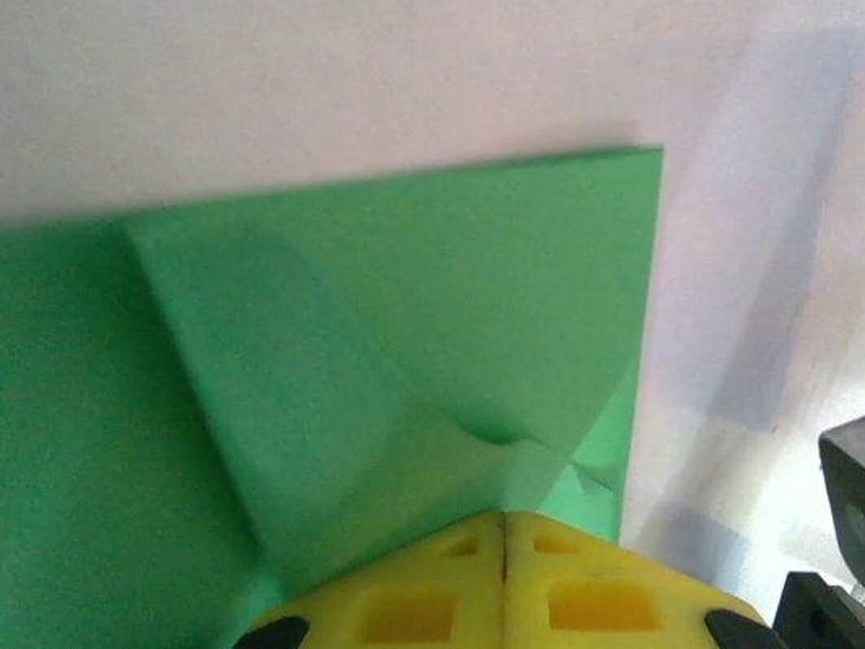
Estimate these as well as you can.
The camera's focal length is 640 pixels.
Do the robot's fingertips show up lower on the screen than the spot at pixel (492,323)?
yes
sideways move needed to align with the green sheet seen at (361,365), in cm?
left by 1.6 cm
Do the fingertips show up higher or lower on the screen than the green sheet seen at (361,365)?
lower
